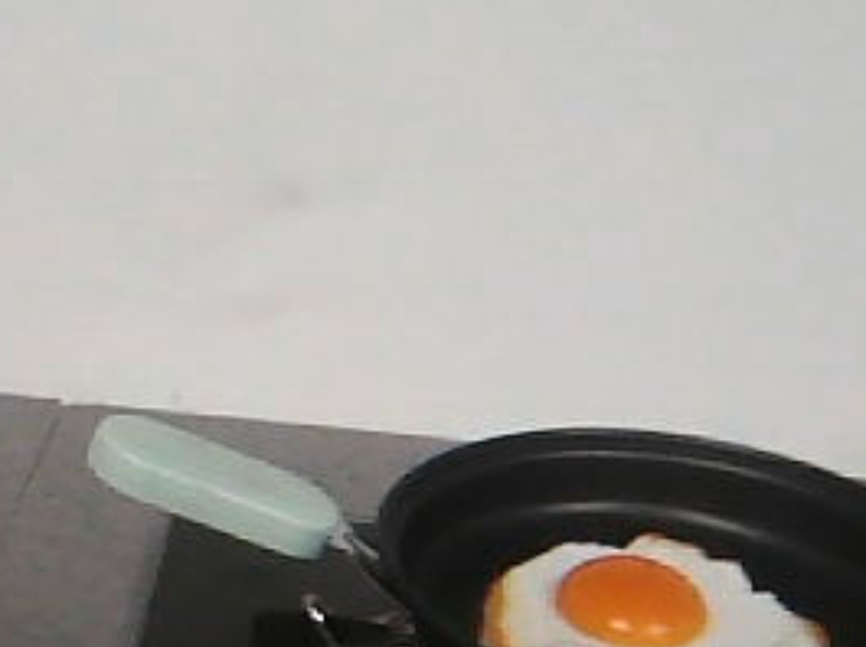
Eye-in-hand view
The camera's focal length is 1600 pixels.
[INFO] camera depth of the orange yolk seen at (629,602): 42 cm
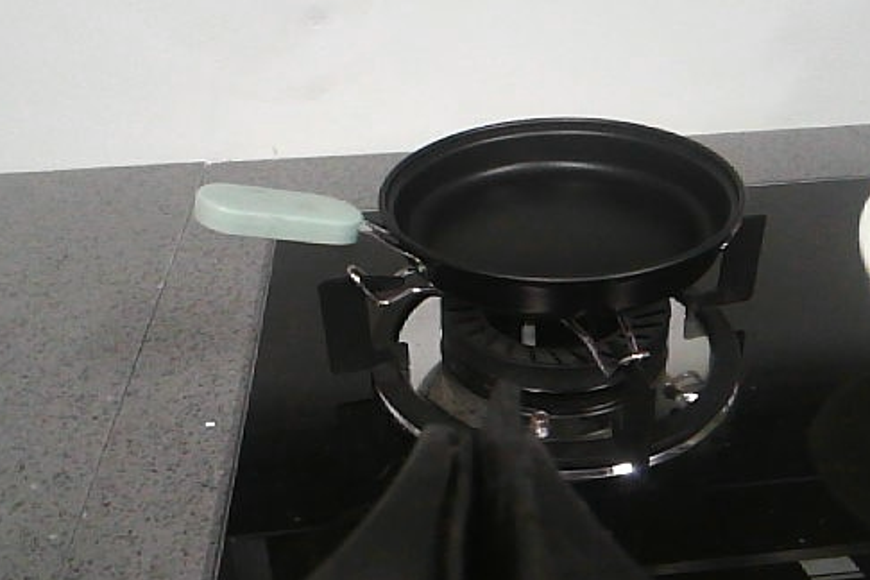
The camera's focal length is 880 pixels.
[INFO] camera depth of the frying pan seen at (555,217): 43 cm
